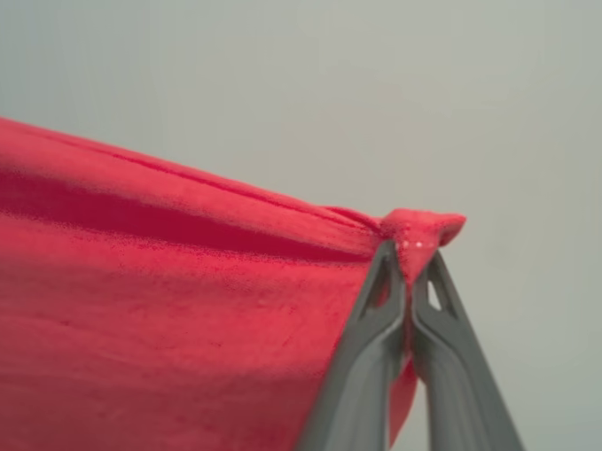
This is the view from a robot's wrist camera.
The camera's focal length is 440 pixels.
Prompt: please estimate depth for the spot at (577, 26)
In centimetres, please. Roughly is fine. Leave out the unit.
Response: 31

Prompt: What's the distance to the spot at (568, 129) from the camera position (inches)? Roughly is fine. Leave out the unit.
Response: 14

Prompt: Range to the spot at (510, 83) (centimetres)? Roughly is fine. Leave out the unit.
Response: 34

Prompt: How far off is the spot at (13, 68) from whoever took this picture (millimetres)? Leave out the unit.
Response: 491

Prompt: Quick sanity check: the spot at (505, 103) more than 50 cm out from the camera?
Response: No

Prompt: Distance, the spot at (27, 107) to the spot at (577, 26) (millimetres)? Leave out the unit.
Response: 539

